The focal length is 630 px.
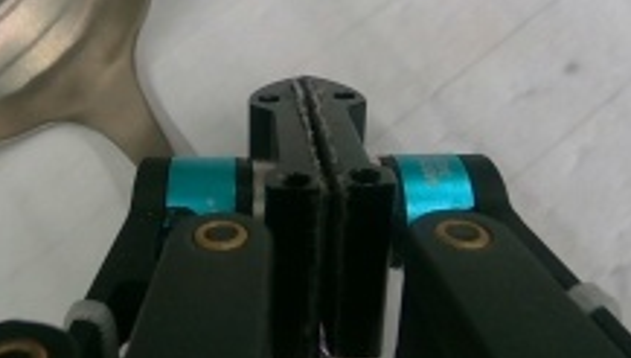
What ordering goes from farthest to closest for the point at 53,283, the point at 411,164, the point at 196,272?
the point at 53,283, the point at 411,164, the point at 196,272

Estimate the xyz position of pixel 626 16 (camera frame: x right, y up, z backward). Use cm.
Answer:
(5.8, 3.1, -12.3)

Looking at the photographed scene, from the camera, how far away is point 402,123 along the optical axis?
0.118 metres

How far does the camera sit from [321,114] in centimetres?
9.2

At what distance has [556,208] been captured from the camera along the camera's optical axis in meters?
0.114

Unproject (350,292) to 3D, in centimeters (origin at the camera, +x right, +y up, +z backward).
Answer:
(0.4, -1.3, -7.8)

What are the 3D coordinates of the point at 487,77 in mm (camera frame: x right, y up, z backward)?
(31, 19, -120)

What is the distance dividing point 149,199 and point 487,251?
40 millimetres

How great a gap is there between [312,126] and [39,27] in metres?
0.055

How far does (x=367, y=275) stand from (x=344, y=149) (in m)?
0.016

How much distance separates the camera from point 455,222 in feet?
0.234

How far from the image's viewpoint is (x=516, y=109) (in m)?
0.118

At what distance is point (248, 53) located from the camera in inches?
4.79

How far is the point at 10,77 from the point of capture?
0.344ft

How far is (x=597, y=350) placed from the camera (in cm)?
5.5

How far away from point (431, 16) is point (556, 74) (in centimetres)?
2.5

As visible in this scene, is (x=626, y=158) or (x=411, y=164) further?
(x=626, y=158)

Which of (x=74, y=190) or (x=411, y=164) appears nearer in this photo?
(x=411, y=164)

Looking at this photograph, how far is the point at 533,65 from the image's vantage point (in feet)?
0.395

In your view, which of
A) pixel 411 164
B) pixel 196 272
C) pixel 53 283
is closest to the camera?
pixel 196 272

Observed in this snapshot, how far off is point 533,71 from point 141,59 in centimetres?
7.4

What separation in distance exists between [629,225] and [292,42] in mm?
66
